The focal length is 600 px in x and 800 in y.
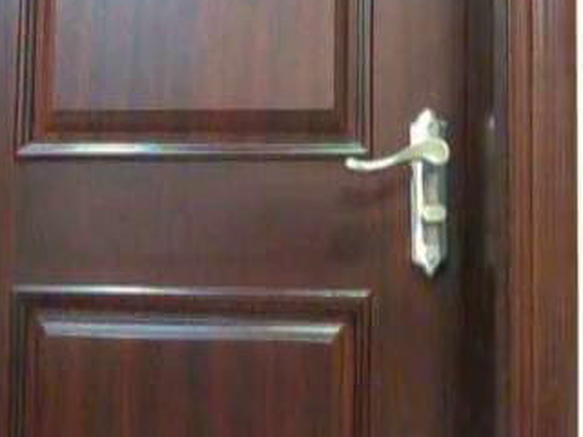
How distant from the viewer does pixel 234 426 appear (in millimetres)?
703

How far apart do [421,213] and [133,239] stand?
0.354 meters

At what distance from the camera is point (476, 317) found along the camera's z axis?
2.238 ft

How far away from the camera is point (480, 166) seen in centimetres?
69.8

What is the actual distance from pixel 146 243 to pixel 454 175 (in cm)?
38.3

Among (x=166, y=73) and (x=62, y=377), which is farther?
(x=166, y=73)

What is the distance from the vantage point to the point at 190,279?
724 mm

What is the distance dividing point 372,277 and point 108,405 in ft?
1.142

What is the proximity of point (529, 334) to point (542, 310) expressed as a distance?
0.071 ft

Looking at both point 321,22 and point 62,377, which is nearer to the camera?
point 62,377

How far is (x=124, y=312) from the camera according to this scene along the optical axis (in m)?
0.717

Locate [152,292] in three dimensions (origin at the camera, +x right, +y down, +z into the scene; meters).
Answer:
(-0.174, 0.069, 0.720)

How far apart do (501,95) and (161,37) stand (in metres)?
0.411

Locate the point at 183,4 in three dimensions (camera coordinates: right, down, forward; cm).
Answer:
(-14.0, -20.4, 76.8)

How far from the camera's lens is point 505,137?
64.5 cm

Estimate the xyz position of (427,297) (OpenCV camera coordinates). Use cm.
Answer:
(16.3, 7.3, 72.2)

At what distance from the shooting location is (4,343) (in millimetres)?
710

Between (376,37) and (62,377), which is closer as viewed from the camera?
(62,377)

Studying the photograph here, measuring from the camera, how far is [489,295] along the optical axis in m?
0.658

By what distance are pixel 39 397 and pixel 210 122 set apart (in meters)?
0.339

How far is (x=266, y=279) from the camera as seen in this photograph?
72.4 cm
